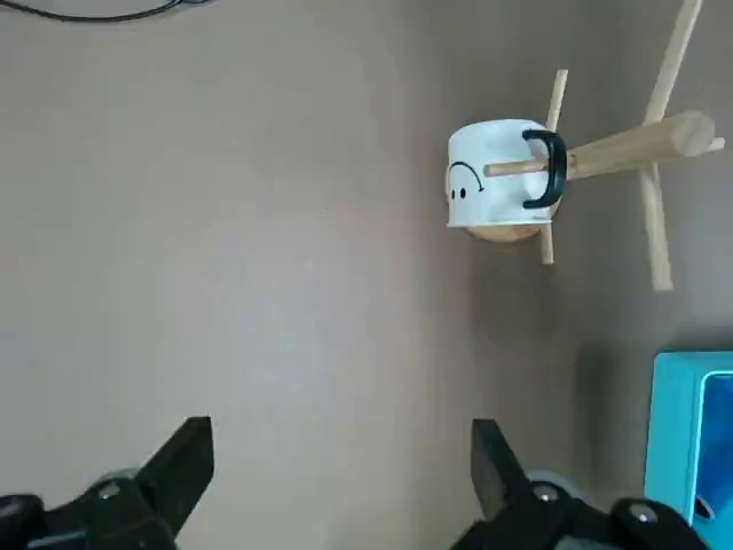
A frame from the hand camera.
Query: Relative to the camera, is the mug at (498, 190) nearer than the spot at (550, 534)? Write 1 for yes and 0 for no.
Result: 0
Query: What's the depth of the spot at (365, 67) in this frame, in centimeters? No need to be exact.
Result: 55
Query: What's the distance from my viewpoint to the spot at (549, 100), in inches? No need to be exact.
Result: 22
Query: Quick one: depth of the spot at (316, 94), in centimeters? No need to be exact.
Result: 56
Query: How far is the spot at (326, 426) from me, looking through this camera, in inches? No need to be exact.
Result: 24
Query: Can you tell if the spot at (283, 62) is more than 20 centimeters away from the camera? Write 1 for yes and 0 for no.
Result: 1
